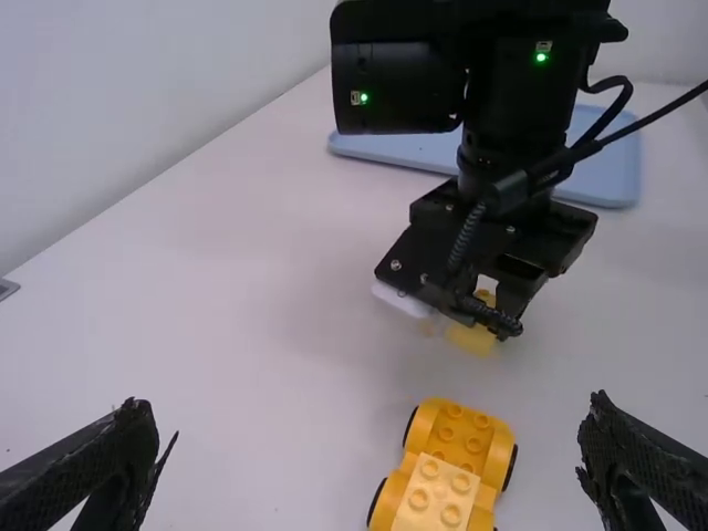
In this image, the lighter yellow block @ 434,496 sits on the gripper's right.
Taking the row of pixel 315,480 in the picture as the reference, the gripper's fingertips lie above it.
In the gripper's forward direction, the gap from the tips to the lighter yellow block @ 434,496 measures 6.6 cm.
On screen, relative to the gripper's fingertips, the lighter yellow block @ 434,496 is lower.
